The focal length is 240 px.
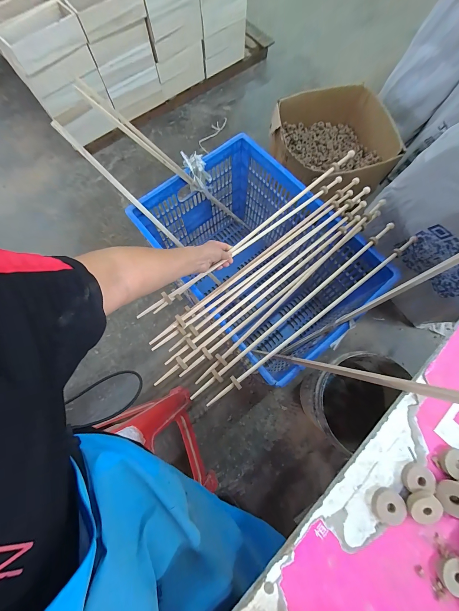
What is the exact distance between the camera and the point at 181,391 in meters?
0.941

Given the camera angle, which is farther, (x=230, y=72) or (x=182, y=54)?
(x=230, y=72)

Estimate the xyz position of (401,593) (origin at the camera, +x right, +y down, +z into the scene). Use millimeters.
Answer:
(196, 329, 278)

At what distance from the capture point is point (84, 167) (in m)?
1.198

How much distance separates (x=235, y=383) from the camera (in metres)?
0.570

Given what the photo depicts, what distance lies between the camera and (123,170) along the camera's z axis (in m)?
1.255

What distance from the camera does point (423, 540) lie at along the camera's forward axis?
287 mm

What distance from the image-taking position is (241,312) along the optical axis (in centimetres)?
61.7

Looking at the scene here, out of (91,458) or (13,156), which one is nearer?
(91,458)

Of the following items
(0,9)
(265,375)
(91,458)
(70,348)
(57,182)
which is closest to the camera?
(70,348)

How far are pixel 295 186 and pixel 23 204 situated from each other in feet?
4.196

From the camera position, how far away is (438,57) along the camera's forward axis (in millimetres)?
824

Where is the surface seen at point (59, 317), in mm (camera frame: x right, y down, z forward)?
(-160, 11, 230)

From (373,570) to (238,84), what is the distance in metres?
1.810

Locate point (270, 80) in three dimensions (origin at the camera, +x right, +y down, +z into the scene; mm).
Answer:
(218, -1212, 1314)

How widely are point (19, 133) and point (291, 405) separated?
1.922m

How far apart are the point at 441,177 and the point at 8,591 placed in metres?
0.830

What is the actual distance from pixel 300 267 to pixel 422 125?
0.925 meters

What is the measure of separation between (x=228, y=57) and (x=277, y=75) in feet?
0.928

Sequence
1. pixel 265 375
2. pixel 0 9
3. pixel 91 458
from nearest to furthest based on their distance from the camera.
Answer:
pixel 91 458
pixel 265 375
pixel 0 9

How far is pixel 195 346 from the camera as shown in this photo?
595 mm

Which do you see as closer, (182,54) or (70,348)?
(70,348)

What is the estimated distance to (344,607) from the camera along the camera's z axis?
0.272 m
